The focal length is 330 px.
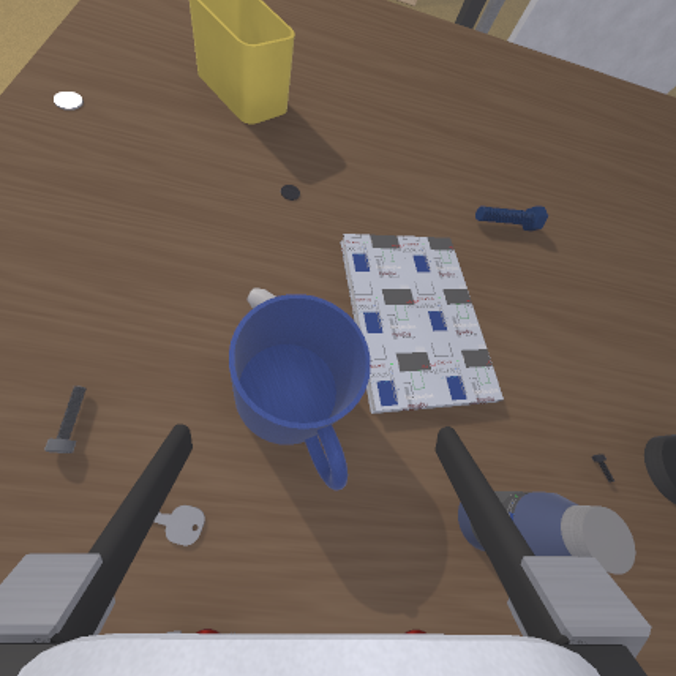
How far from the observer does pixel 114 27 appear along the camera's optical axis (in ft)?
1.278

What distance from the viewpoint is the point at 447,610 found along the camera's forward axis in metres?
0.229

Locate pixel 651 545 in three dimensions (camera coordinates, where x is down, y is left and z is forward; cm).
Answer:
(17.6, -26.1, 28.9)

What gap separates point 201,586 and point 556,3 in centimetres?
193.2

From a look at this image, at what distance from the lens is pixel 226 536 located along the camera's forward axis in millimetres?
212

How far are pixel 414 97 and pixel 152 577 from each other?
608 mm

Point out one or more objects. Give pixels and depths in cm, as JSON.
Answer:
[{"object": "book", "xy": [417, 324], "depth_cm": 30.7}, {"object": "key", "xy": [182, 525], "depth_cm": 20.6}, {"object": "bottle", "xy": [564, 528], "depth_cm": 18.1}, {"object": "bolt", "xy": [67, 424], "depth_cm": 20.5}, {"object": "coin", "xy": [289, 191], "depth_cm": 34.8}, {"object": "mug", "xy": [300, 376], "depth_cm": 26.7}]

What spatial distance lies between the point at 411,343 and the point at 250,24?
1.320ft

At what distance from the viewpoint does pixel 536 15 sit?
129.9 cm

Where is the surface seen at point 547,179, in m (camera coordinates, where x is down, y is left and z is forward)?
(-0.215, -0.283, 0.476)

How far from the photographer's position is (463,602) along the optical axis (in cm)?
23.4

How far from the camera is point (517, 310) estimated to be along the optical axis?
0.362 meters

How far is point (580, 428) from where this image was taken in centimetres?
32.0

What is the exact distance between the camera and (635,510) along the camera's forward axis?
299 mm

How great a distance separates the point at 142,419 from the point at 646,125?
34.87 inches
